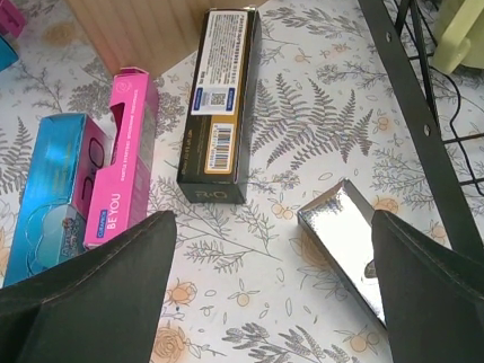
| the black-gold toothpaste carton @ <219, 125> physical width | 0.052 metres. |
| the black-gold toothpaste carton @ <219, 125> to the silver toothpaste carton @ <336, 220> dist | 0.122 metres. |
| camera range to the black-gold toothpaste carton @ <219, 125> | 0.358 metres. |
